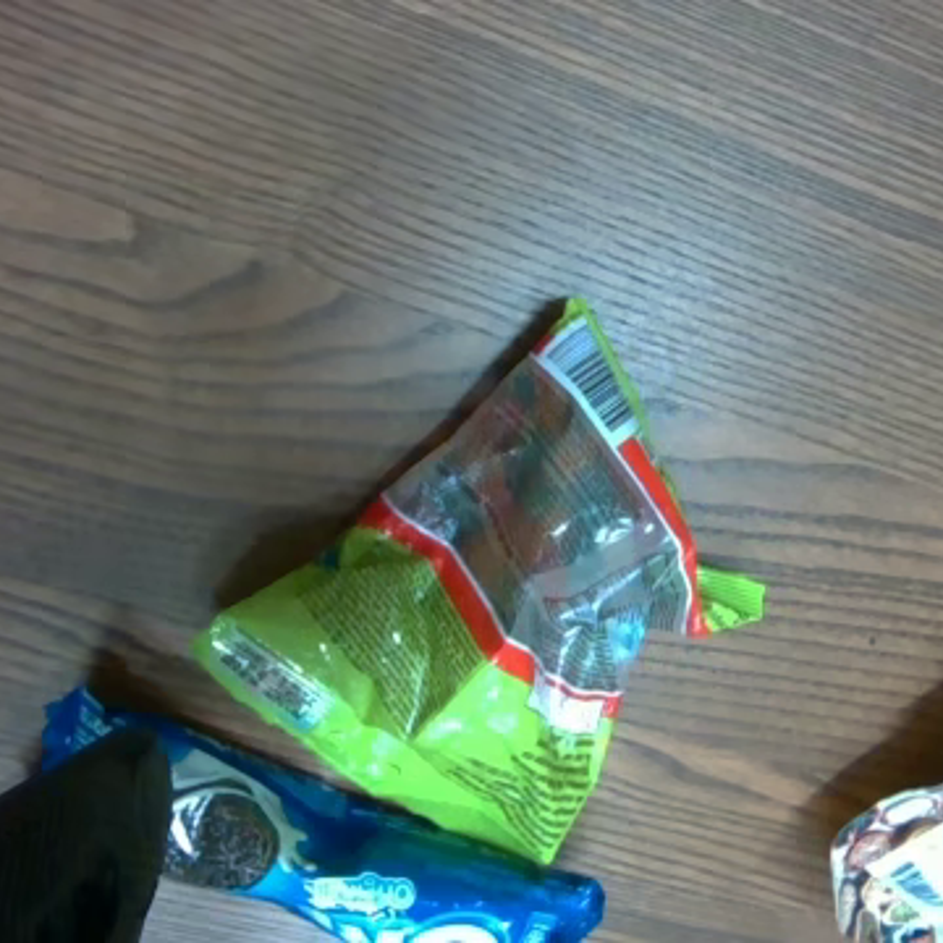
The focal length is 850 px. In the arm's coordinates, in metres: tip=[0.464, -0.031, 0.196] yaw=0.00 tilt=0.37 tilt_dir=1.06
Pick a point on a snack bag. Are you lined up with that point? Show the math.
Snack bag: pixel (430, 653)
Spot straight below the gripper: (440, 507)
Gap right in the picture ≈ -0.004 m
Gap up in the picture ≈ -0.044 m
Picture right, in the arm's axes = (cos(yaw), sin(yaw)) = (cos(0.00), sin(0.00)) = (1.000, 0.000)
Picture up, in the arm's axes = (-sin(yaw), cos(yaw)) = (0.000, 1.000)
Move = gap right × picture right + gap up × picture up = -0.004 × (1.000, 0.000) + (-0.044) × (0.000, 1.000) = (-0.004, -0.044) m
Target = tip + move = (0.464, -0.031) + (-0.004, -0.044) = (0.460, -0.075) m
Distance to move = √((-0.004)² + (-0.044)²) = 0.044 m
Lined up (within 0.02 m)? 0.044 ≥ 0.02, so no
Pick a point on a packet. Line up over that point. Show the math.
Packet: pixel (286, 842)
Spot straight below the gripper: (440, 507)
Gap right in the picture ≈ -0.049 m
Gap up in the picture ≈ -0.103 m
Picture right, in the arm's axes = (cos(yaw), sin(yaw)) = (cos(0.00), sin(0.00)) = (1.000, 0.000)
Picture up, in the arm's axes = (-sin(yaw), cos(yaw)) = (0.000, 1.000)
Move = gap right × picture right + gap up × picture up = -0.049 × (1.000, 0.000) + (-0.103) × (0.000, 1.000) = (-0.049, -0.103) m
Target = tip + move = (0.464, -0.031) + (-0.049, -0.103) = (0.415, -0.134) m
Distance to move = √((-0.049)² + (-0.103)²) = 0.114 m
Lined up before the move (within 0.02 m)? 0.114 ≥ 0.02, so no
